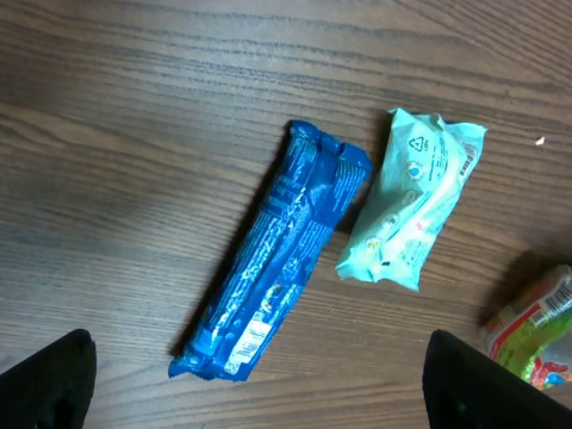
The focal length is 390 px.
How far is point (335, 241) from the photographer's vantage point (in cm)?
29.5

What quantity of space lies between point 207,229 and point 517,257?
0.287 m

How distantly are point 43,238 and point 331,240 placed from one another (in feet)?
0.636

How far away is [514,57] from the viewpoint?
11.44 inches

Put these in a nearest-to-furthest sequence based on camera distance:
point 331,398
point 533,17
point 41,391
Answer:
point 41,391 < point 533,17 < point 331,398

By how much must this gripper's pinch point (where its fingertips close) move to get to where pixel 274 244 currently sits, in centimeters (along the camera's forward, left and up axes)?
(15.2, -0.1, 1.5)

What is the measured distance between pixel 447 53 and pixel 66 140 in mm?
251

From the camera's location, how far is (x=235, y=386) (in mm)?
312

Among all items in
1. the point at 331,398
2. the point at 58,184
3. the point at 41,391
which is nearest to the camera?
the point at 41,391

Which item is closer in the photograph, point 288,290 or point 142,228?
point 142,228

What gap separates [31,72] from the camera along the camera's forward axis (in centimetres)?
19.2

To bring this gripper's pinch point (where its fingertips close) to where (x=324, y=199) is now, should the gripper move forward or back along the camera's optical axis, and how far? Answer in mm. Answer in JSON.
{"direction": "forward", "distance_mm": 153}

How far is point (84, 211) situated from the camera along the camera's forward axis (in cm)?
22.5

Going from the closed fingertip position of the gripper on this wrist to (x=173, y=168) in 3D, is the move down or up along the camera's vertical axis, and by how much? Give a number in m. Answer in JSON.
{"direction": "up", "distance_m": 0.062}

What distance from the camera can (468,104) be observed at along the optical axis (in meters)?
0.292

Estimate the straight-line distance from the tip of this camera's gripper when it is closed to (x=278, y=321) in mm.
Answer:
180

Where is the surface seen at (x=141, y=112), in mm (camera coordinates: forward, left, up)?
(218, 84, 59)

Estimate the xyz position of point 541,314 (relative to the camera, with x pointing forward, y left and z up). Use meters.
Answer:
(0.352, -0.221, -0.087)

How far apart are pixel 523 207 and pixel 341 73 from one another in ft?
0.696

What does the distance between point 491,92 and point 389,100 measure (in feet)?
0.280

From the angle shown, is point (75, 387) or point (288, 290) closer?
point (75, 387)

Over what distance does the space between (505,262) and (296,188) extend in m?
0.236

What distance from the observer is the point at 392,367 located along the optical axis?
36.6 cm

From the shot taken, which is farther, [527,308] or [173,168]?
[527,308]

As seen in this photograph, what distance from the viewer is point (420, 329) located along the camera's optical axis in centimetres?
35.9

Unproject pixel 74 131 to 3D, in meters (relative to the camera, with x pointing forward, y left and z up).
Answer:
(0.209, 0.120, 0.047)

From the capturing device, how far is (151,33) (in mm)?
206
